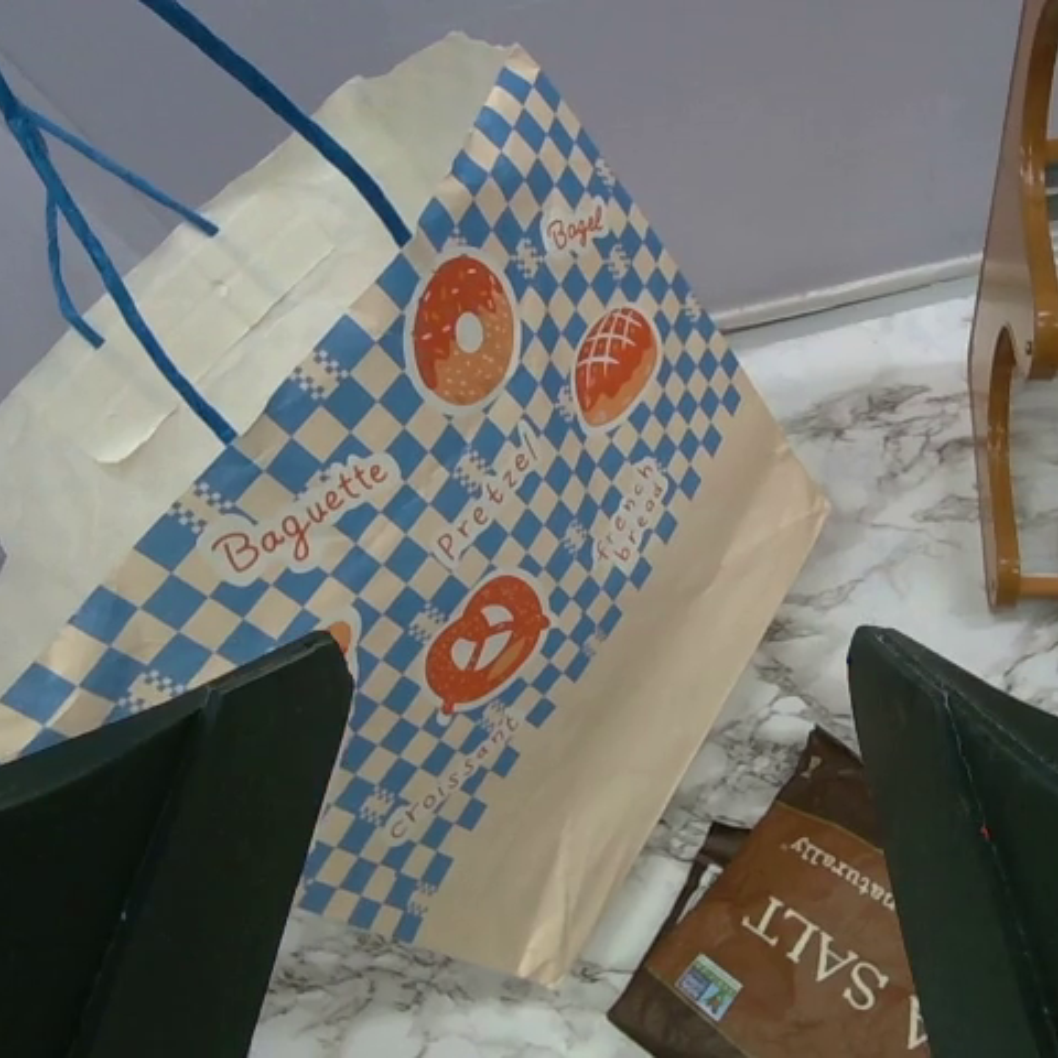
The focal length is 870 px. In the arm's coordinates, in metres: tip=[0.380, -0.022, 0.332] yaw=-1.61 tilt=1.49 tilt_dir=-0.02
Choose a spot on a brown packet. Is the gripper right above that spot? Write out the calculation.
Brown packet: at (779, 959)
Spot straight below the gripper: (749, 944)
Gap right in the image: about 0.012 m
Gap up in the image: about -0.008 m
Image right, in the arm's axes = (cos(yaw), sin(yaw)) = (cos(-1.61), sin(-1.61)) = (-0.039, -0.999)
Image up, in the arm's axes = (-sin(yaw), cos(yaw)) = (0.999, -0.039)
Move = gap right * image right + gap up * image up = 0.012 * (-0.039, -0.999) + (-0.008) * (0.999, -0.039) = (-0.008, -0.012) m
New position = tip + move = (0.380, -0.022) + (-0.008, -0.012) = (0.372, -0.034) m
Length of the move = sqrt((-0.008)^2 + (-0.012)^2) = 0.014 m
Lined up (within 0.02 m)? 0.014 < 0.02, so yes
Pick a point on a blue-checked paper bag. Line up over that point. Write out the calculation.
Blue-checked paper bag: at (549, 541)
Spot straight below the gripper: (749, 944)
Gap right in the image: about -0.048 m
Gap up in the image: about 0.110 m
Image right, in the arm's axes = (cos(yaw), sin(yaw)) = (cos(-1.61), sin(-1.61)) = (-0.039, -0.999)
Image up, in the arm's axes = (-sin(yaw), cos(yaw)) = (0.999, -0.039)
Move = gap right * image right + gap up * image up = -0.048 * (-0.039, -0.999) + 0.110 * (0.999, -0.039) = (0.112, 0.044) m
New position = tip + move = (0.380, -0.022) + (0.112, 0.044) = (0.492, 0.022) m
Length of the move = sqrt(0.112^2 + 0.044^2) = 0.120 m
Lined up before the move (within 0.02 m)? 0.120 >= 0.02, so no
